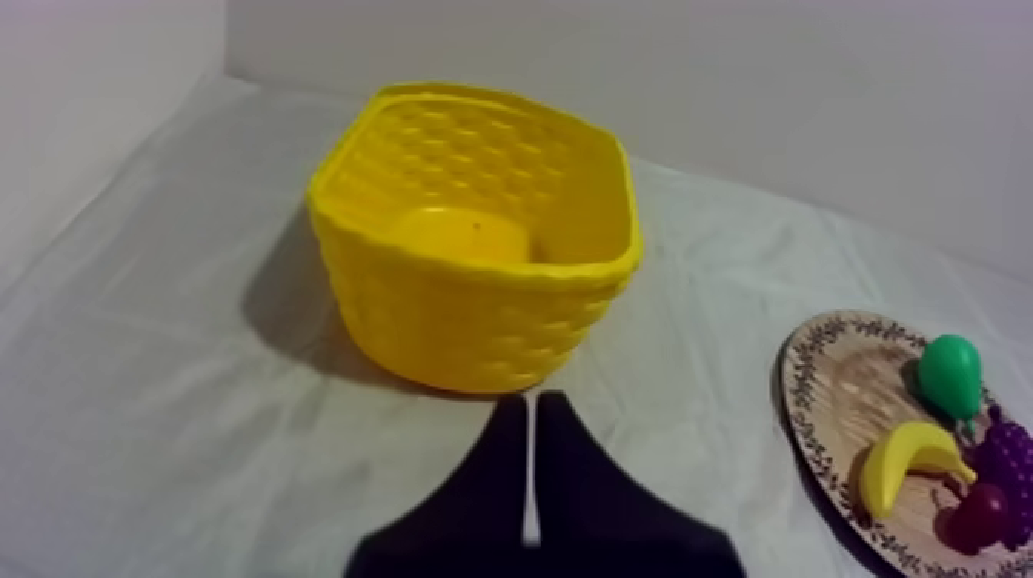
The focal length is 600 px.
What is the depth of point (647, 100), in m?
0.658
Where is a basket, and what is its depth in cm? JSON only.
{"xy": [471, 197], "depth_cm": 51.0}
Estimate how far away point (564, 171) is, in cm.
48.3
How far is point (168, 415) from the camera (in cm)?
29.6
